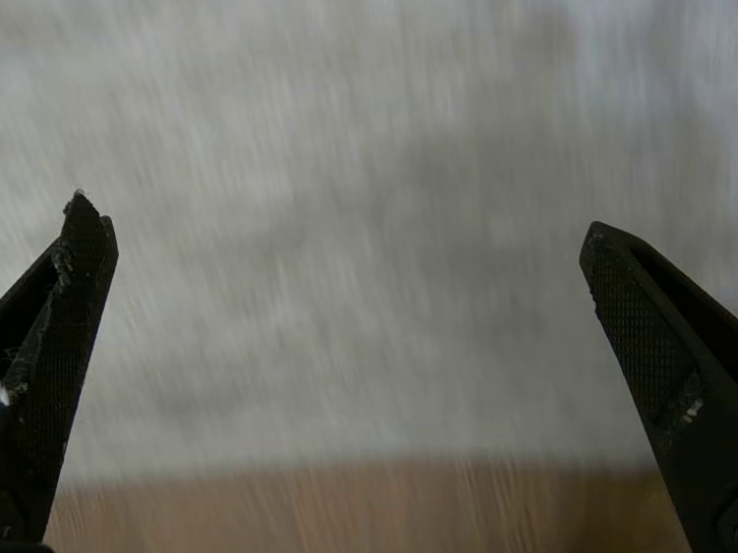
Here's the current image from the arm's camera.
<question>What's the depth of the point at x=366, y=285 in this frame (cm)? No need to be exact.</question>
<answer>It's 38 centimeters away.</answer>
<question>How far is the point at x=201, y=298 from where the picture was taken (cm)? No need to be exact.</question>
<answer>It's about 37 centimeters away.</answer>
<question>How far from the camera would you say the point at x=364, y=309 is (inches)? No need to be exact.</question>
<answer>15 inches from the camera.</answer>
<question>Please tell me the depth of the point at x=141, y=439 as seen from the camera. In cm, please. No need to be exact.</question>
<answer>The camera is 42 centimeters from the point at x=141, y=439.</answer>
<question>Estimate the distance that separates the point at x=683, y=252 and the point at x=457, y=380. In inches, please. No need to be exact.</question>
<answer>roughly 6 inches</answer>
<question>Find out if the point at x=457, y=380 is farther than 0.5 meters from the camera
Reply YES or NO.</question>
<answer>NO</answer>
